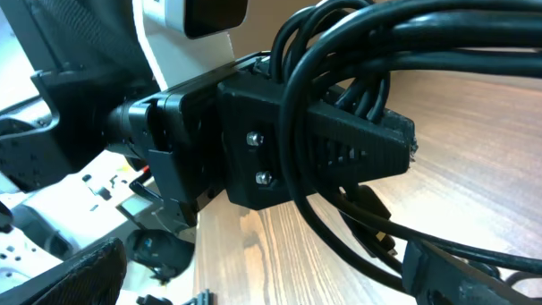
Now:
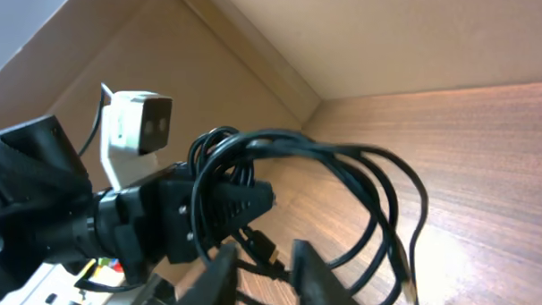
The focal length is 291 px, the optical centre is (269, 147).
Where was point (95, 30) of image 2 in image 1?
out of view
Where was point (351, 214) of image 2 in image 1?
[407, 198]
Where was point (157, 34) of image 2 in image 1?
out of view
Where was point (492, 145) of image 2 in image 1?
out of view
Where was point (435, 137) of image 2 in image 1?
out of view
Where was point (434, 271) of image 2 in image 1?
hidden
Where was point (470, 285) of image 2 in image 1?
out of view
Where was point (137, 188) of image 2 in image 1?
moved
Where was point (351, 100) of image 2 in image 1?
[438, 78]
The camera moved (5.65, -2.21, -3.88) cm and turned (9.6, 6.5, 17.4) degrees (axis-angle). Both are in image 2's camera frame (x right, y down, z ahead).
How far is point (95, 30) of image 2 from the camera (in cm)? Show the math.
In image 1: out of view, so can't triangulate
Depth ≈ 79.5 cm
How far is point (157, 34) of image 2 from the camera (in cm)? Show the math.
In image 1: out of view, so can't triangulate
Depth ≈ 84.0 cm
